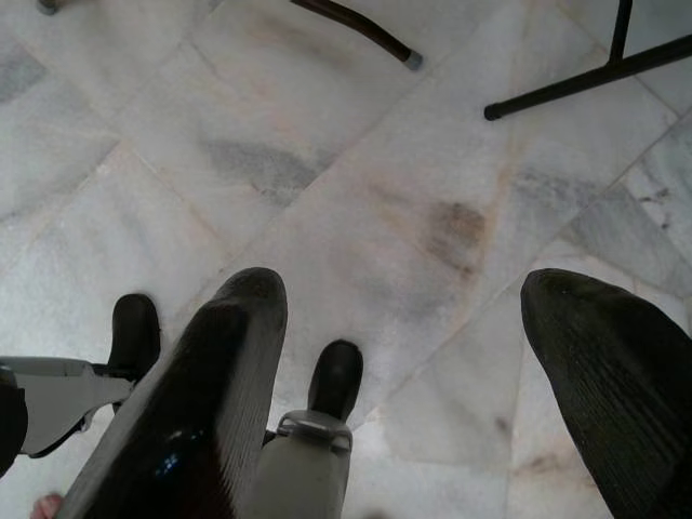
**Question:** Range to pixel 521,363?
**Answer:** 0.65 m

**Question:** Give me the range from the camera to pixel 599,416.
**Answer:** 0.07 m

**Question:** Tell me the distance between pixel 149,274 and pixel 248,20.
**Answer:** 0.44 m

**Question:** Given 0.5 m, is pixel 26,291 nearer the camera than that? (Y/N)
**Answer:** N

